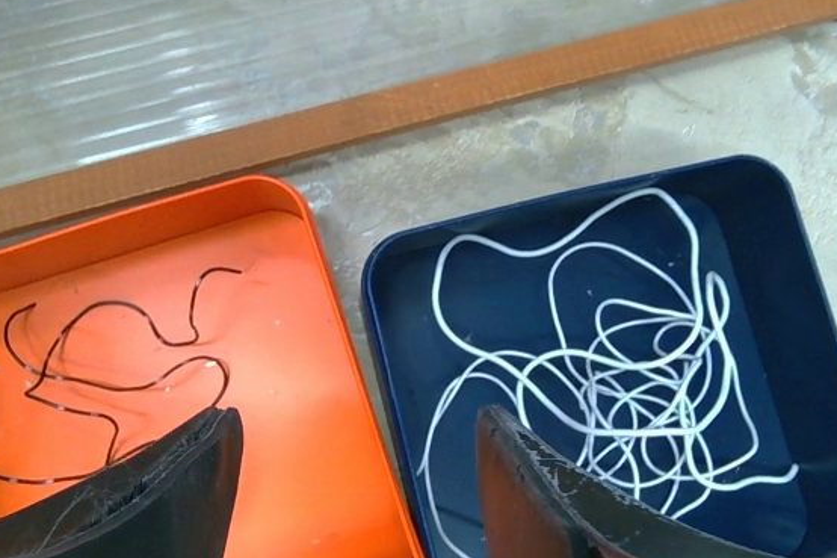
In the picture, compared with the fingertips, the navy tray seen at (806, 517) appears lower.
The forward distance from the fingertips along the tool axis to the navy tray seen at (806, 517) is 2.0 inches.
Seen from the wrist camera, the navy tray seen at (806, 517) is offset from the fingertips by 8.0 inches right.
